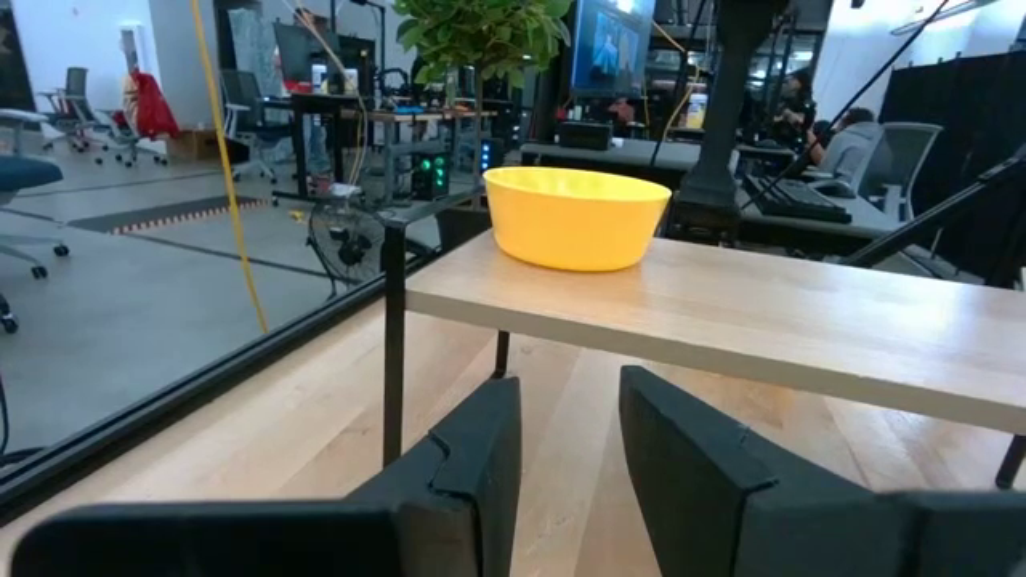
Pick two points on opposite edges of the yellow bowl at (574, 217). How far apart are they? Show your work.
Physical size ~ 10.1 cm
Edge pixels: (490, 211), (655, 228)
Size in the image = sqrt((655 - 490)**2 + (228 - 211)**2) = 166 px
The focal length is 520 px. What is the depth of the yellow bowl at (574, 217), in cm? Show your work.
Depth = focal length * physical size / size in the image = 520 * 10.1 / 166 = 31.6 cm
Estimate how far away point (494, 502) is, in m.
0.072
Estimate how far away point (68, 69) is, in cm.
392.5
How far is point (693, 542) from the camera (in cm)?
7.1
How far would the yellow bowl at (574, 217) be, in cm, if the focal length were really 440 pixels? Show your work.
Depth = focal length * physical size / size in the image = 440 * 10.1 / 166 = 26.8 cm
